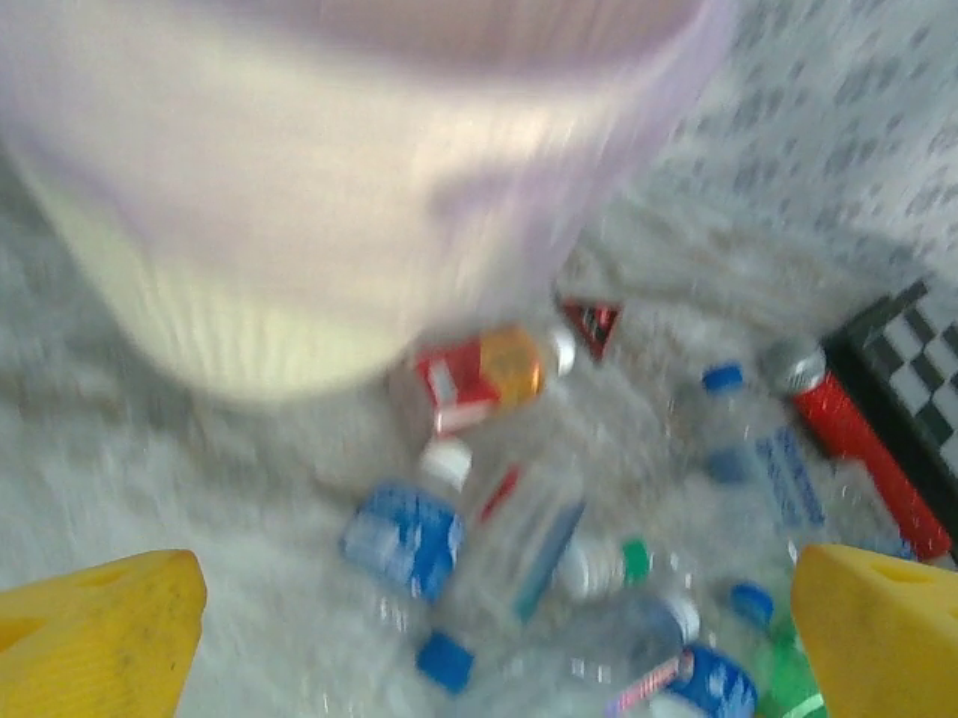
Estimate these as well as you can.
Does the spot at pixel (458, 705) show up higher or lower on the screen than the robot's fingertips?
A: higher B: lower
B: lower
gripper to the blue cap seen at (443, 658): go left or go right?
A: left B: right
A: left
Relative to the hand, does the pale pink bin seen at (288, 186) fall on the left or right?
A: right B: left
B: left
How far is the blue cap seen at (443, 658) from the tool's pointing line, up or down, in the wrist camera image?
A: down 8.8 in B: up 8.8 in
A: down 8.8 in
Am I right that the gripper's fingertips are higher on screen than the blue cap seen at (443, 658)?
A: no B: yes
B: yes
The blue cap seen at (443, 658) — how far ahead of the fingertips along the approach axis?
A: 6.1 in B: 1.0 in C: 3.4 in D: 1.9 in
A: 6.1 in
